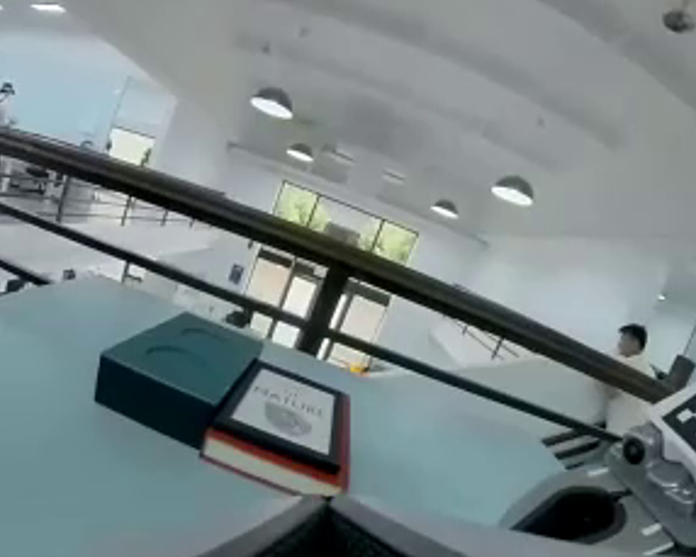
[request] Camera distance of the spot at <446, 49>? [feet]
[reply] 13.3
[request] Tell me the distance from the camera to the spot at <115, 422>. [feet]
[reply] 1.1
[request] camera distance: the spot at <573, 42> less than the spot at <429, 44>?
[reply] Yep
